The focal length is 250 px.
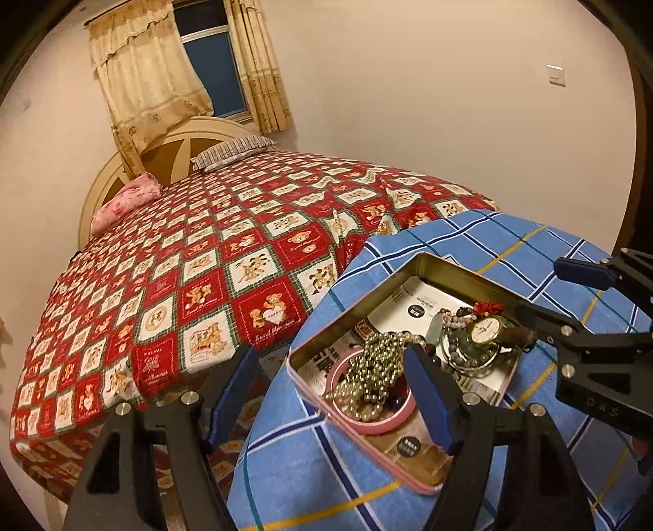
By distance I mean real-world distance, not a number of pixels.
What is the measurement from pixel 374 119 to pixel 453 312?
6.111 feet

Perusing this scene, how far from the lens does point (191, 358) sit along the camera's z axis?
0.924 ft

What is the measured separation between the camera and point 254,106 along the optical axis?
1.630m

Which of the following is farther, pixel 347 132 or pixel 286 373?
pixel 347 132

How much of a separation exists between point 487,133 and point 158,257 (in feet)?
5.000

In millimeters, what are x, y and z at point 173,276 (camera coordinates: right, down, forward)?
(-306, -10, 426)

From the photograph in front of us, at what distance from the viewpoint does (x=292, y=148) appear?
207.4 cm

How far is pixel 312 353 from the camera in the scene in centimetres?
21.1

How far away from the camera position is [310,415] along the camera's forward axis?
189 mm

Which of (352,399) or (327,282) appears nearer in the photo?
(352,399)

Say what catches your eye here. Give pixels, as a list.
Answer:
- pink bangle [369, 425]

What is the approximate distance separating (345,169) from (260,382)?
70.6 cm

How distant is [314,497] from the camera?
0.432 ft

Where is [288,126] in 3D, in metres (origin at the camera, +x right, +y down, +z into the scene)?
(-0.350, -1.333, 1.852)

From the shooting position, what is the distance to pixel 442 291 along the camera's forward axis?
277mm

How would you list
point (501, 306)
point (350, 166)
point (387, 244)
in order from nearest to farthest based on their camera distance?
point (501, 306)
point (387, 244)
point (350, 166)

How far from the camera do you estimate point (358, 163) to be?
34.82 inches

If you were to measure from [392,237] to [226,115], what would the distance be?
2077 mm
